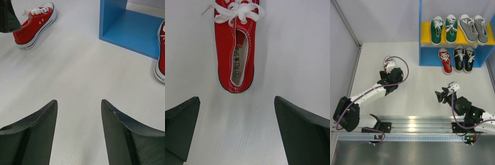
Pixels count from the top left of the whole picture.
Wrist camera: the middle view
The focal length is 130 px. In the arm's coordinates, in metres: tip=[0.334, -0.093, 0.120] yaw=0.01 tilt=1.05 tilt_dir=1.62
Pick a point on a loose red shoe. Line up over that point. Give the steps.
Loose red shoe: at (235, 44)
Spot straight below the gripper: (241, 102)
Error right in the image ≈ -0.006 m
Error up in the image ≈ 0.096 m
Image right, in the arm's axes = (cos(yaw), sin(yaw)) = (cos(0.01), sin(0.01)) = (1.000, 0.010)
Image up, in the arm's axes = (-sin(yaw), cos(yaw)) = (-0.010, 1.000)
Move = error right * image right + error up * image up = -0.006 * (1.000, 0.010) + 0.096 * (-0.010, 1.000) = (-0.007, 0.096) m
Target = tip + move = (0.334, -0.093) + (-0.007, 0.096) = (0.327, 0.003) m
Distance to move = sqrt((-0.007)^2 + 0.096^2) = 0.096 m
Lined up to begin with (within 0.02 m)? 0.096 >= 0.02, so no
